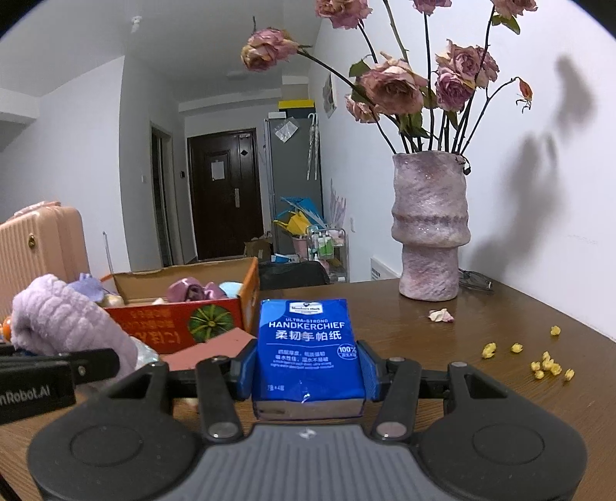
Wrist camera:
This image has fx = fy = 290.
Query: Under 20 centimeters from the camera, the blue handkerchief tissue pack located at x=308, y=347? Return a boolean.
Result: true
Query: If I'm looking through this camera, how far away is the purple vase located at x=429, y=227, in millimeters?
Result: 401
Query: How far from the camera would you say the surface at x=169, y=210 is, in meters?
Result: 3.631
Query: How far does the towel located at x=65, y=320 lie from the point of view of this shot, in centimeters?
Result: 12.2
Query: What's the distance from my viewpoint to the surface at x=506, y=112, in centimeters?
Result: 39.0
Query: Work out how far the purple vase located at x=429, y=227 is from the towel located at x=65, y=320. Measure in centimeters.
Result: 44.0
